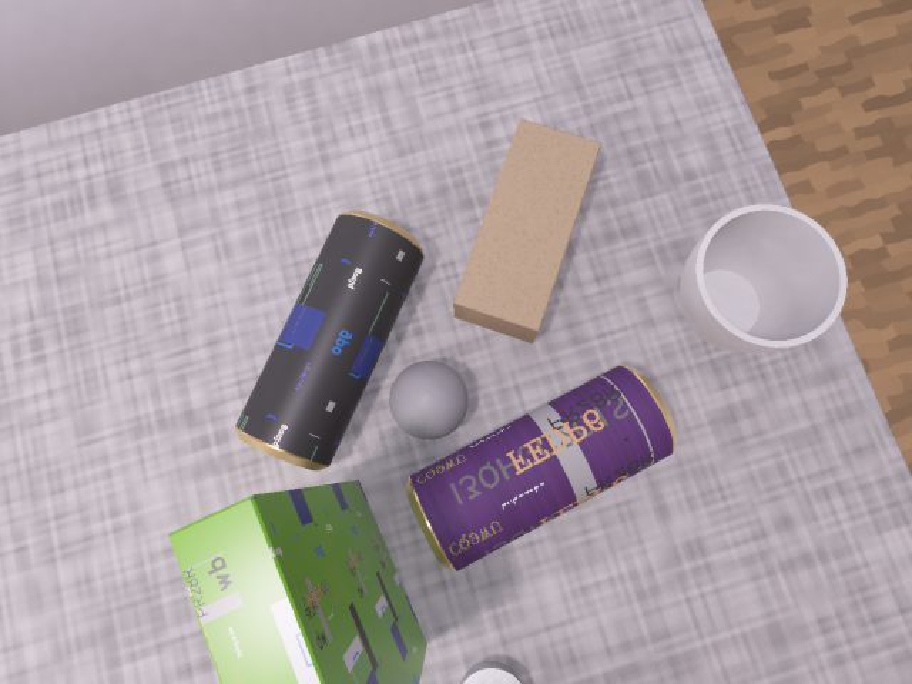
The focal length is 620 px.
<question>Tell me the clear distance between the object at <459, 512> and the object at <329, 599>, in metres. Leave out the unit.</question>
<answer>0.025</answer>
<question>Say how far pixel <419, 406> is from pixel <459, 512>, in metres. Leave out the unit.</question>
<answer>0.056</answer>
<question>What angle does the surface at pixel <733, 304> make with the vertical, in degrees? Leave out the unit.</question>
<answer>90</answer>
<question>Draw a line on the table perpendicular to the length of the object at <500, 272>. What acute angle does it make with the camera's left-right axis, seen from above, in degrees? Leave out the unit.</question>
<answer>23</answer>
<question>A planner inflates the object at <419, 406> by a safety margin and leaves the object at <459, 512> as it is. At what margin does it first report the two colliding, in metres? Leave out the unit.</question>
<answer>0.010</answer>
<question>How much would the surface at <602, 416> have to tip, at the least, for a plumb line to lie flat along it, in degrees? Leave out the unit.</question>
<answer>73</answer>
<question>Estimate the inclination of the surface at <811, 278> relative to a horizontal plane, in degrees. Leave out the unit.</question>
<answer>83</answer>
